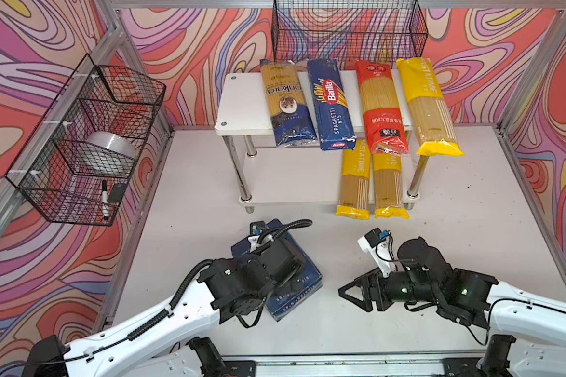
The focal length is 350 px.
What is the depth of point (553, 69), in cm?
103.5
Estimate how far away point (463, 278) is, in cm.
61.1
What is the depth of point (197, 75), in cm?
111.4
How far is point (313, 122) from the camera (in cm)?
74.2
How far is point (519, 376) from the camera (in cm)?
61.8
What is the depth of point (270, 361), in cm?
77.7
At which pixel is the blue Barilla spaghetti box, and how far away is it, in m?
(335, 127), 0.697 m
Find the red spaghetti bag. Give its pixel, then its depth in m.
(382, 105), 0.756 m
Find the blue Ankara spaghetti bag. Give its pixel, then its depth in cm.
(292, 121), 72.7 cm
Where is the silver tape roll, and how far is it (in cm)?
(105, 145), 74.6 cm
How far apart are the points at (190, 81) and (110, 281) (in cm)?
62.0
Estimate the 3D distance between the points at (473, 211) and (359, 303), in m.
0.532
